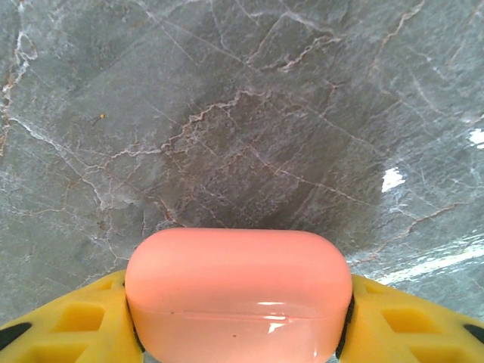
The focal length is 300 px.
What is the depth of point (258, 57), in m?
0.07
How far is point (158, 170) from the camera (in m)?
0.09
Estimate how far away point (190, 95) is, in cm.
8.1
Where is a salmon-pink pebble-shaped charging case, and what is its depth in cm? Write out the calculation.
Location: (215, 295)
Edge pixels: (127, 295), (351, 295)
Apparent size = 351 - 127 = 224 px
Actual size ≈ 5.5 cm
Distance = focal length * actual size / apparent size = 300 * 5.5 / 224 = 7.4 cm
